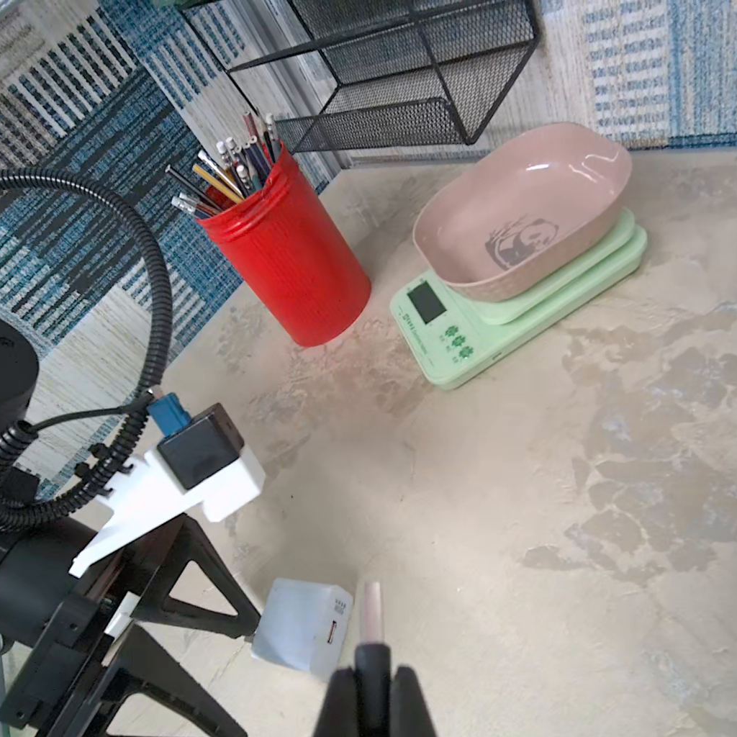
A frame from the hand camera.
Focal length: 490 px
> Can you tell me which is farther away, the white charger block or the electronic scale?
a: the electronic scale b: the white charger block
a
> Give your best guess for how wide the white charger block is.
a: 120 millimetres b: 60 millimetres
b
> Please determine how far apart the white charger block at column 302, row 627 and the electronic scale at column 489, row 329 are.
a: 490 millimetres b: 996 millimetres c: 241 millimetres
c
